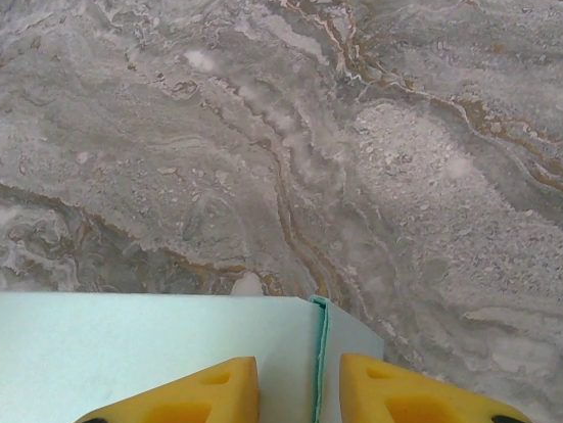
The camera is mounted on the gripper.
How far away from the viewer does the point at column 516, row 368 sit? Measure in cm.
~16.0 cm
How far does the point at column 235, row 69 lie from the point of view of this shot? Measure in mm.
~282 mm
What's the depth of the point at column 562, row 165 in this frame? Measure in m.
~0.183 m
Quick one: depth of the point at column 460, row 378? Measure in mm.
~166 mm
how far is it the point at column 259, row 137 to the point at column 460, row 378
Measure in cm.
~17.3 cm
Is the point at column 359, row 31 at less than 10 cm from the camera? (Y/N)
N
